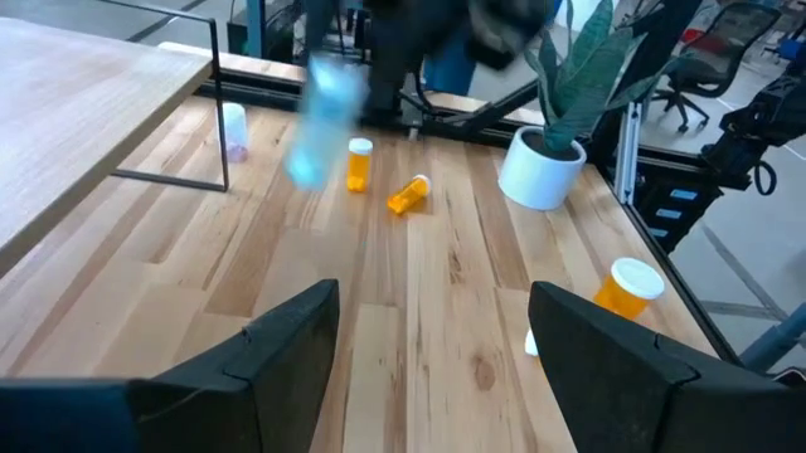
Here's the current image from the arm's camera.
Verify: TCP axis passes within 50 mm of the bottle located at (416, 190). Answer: No
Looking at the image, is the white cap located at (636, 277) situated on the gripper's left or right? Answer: right
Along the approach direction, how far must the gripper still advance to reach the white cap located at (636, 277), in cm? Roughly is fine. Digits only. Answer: 24
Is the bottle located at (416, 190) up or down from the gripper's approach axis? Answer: down
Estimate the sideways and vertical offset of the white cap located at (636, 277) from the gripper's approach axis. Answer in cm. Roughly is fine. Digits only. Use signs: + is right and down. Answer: (20, 11)
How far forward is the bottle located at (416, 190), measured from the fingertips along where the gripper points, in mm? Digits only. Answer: 389
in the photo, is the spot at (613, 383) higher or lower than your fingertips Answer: Lower
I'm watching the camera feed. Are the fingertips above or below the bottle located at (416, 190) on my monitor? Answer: Below
